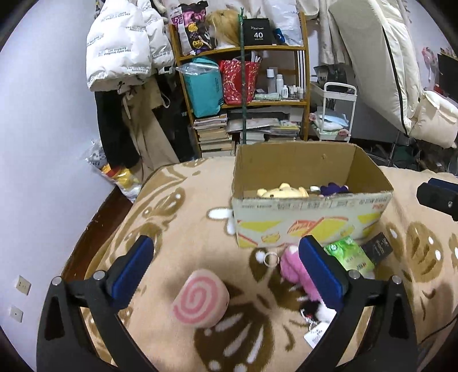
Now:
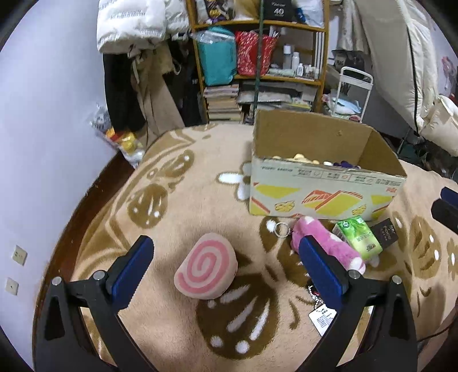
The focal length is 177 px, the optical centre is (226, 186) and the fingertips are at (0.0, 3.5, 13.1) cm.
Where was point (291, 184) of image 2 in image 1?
[273, 218]
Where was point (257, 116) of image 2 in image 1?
[238, 153]
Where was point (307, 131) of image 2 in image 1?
[289, 160]
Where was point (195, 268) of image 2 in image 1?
[188, 301]
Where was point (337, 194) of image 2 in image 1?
[321, 220]
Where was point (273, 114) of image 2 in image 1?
[254, 149]
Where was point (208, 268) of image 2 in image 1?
[200, 300]
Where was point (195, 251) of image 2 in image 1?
[187, 286]
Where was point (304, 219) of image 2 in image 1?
[289, 249]
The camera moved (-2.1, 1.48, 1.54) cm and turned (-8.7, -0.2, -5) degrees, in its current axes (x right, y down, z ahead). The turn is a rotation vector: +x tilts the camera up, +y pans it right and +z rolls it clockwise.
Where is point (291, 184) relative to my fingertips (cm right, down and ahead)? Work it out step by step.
Same point in image 1: (273, 218)
Lens distortion: too large to triangulate
Estimated depth ≈ 20.2 cm
Right of the camera ≈ 7.8 cm
Down from the camera ≈ -0.3 cm
Offset = (right, down, depth) - fingertips = (7.8, -0.3, 20.2) - (0.0, 3.5, 13.1) = (7.8, -3.8, 7.1) cm
Between the fingers? no
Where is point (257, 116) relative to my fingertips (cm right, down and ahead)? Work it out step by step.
Same point in image 1: (238, 153)
Lens distortion: too large to triangulate
Estimated depth ≈ 26.2 cm
Right of the camera ≈ 4.8 cm
Down from the camera ≈ -11.1 cm
Offset = (right, down, depth) - fingertips = (4.8, -11.1, 26.2) - (0.0, 3.5, 13.1) = (4.8, -14.6, 13.1) cm
Between the fingers? no
